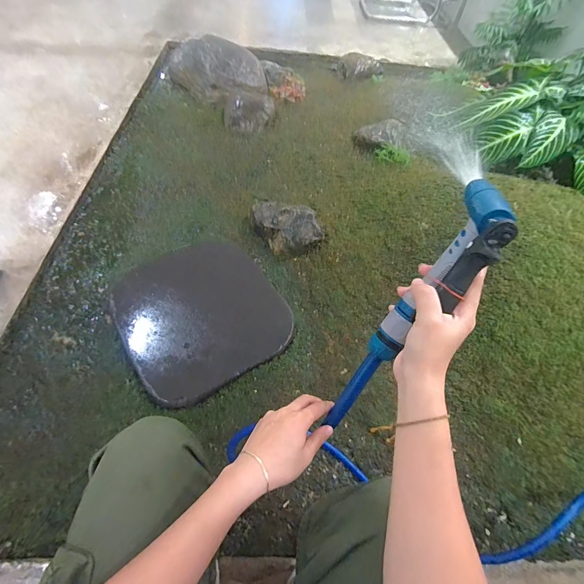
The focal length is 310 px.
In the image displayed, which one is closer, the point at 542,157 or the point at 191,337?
the point at 191,337

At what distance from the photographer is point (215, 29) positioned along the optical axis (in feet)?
6.116

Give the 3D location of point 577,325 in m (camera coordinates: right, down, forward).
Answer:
(0.691, 0.082, 0.756)

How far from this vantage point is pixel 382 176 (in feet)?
3.735

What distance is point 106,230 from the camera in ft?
3.431

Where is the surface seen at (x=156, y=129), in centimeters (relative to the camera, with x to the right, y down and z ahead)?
(-58.8, -70.5, 135.4)

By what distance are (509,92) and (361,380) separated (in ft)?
3.965

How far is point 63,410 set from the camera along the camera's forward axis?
0.763 metres

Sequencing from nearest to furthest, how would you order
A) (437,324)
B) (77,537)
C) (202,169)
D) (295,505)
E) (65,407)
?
(437,324) → (77,537) → (295,505) → (65,407) → (202,169)

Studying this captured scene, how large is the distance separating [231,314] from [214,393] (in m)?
0.213

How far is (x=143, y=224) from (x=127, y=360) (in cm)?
48.7

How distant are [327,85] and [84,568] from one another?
1.894m

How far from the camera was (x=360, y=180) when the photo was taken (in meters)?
1.151

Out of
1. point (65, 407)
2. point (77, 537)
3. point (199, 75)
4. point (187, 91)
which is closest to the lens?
point (77, 537)

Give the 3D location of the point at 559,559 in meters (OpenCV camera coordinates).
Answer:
(0.544, 0.543, 0.633)

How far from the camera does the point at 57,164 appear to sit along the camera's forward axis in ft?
3.866

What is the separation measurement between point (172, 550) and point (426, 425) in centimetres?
24.8

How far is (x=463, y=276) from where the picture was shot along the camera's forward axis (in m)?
0.282

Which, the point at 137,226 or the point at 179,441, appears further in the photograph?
the point at 137,226

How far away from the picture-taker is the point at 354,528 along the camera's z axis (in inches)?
12.18

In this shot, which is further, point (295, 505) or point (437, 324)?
point (295, 505)

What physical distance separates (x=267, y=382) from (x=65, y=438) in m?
0.490

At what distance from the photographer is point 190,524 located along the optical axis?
283 mm
